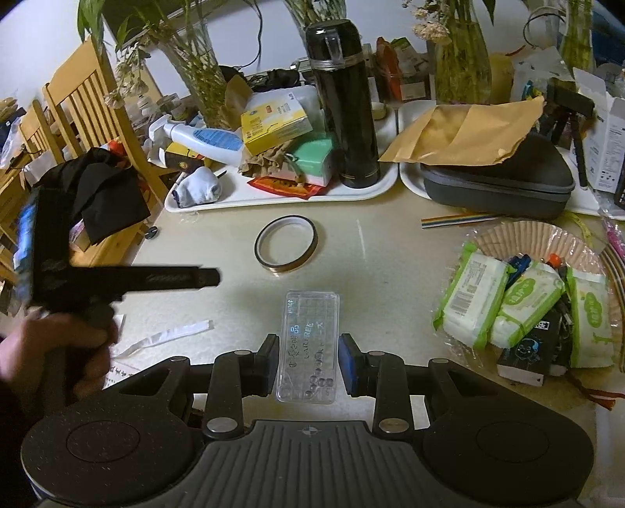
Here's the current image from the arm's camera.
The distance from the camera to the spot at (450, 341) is 25.6 centimetres.
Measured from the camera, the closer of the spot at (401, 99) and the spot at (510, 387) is the spot at (510, 387).
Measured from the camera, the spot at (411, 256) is 33.9 centimetres away.
